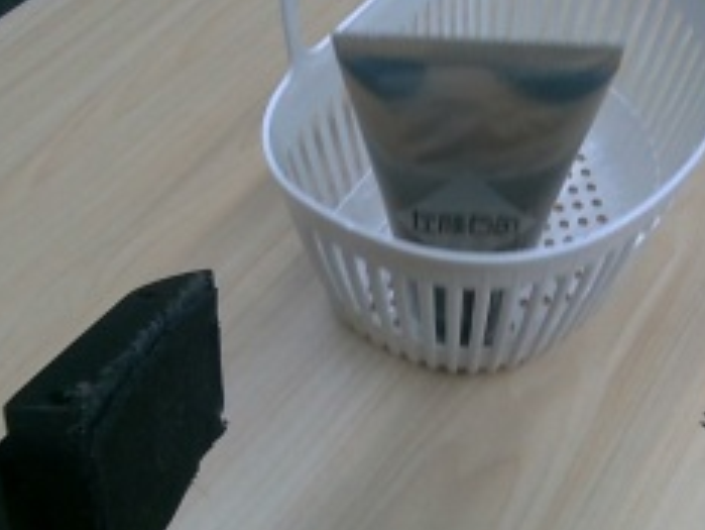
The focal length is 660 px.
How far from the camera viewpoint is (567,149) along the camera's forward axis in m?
0.16

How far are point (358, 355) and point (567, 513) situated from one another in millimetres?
96

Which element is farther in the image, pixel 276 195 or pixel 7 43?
pixel 7 43

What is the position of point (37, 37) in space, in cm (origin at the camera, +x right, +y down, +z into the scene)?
(-17.2, -12.5, 37.8)

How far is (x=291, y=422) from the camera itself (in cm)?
25.2

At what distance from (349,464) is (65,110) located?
0.23 metres

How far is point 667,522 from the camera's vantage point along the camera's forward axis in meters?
0.22

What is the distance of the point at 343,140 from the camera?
0.24m

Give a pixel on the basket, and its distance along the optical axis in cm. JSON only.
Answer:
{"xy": [682, 68], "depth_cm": 22.6}

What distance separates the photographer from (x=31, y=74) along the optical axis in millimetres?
365

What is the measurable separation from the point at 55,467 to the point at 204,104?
295 mm

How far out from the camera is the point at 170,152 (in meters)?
0.33

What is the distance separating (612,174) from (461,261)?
6.12 inches

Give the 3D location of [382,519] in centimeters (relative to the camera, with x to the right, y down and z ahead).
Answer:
(1.1, 8.9, 23.0)

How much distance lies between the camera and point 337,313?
265 millimetres

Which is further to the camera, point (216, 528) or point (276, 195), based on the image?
point (276, 195)

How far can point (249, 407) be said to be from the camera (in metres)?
0.26

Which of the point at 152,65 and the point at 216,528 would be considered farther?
the point at 152,65

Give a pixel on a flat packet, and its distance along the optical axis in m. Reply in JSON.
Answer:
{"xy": [473, 134], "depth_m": 0.154}
